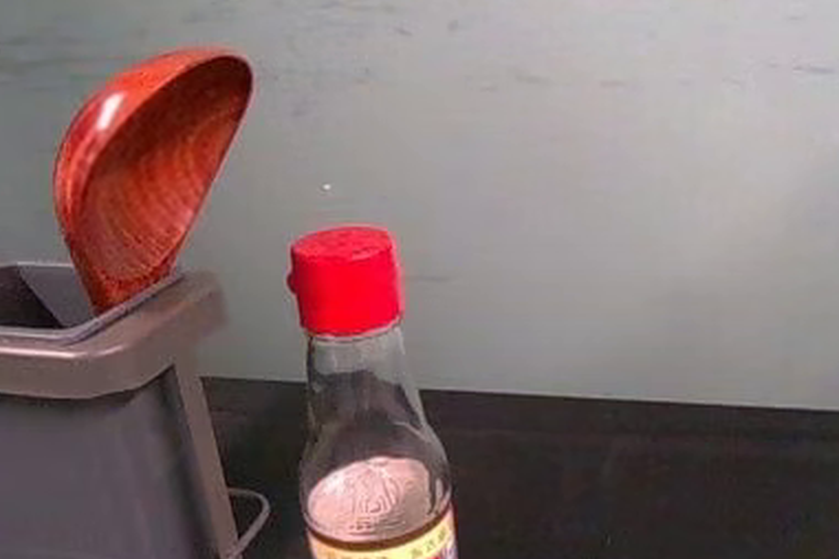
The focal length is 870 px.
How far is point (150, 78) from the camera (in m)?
0.208
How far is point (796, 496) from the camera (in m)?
0.416
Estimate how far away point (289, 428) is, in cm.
48.3
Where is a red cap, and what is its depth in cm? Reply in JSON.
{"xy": [344, 280], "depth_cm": 25.8}
